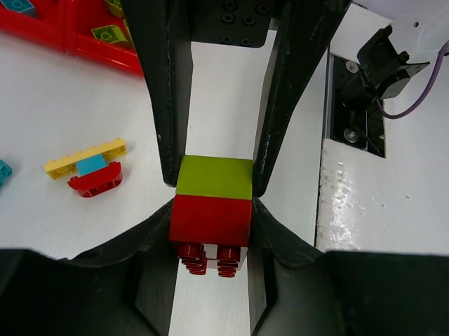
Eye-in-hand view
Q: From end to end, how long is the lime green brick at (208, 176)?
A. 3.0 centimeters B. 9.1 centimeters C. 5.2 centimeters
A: A.
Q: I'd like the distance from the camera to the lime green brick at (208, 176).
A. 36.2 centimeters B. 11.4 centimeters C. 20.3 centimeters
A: B.
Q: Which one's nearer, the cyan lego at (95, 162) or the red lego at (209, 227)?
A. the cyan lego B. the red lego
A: B.
